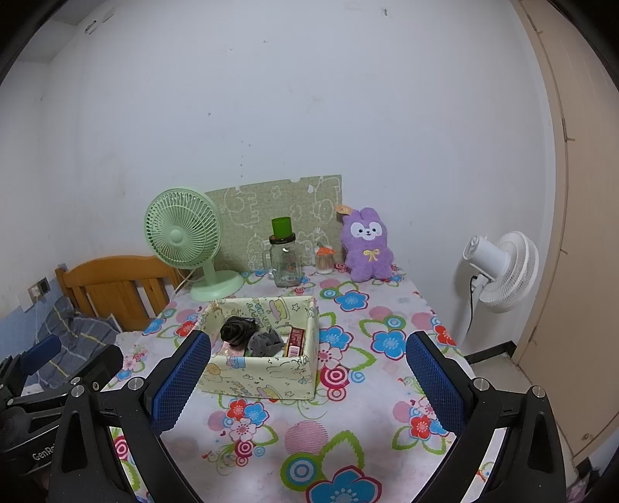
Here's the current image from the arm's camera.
I'm wondering whether the purple plush bunny seen at (364, 233) is less wide than 5.1 cm. Reply YES or NO. NO
Is the purple plush bunny seen at (364, 233) nearer the camera than the green desk fan seen at (181, 221), or is it the reverse? The green desk fan
